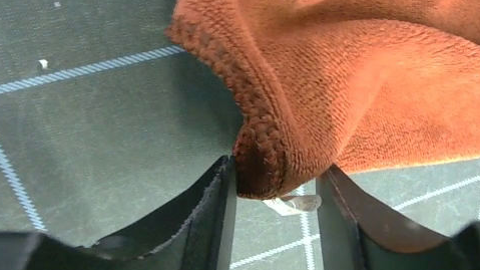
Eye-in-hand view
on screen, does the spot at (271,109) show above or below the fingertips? In the shot, the spot at (271,109) is above the fingertips.
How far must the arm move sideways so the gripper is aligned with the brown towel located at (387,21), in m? Looks like 0.041 m right.
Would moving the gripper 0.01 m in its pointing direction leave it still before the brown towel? Yep.
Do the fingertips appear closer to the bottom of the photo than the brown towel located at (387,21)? Yep.
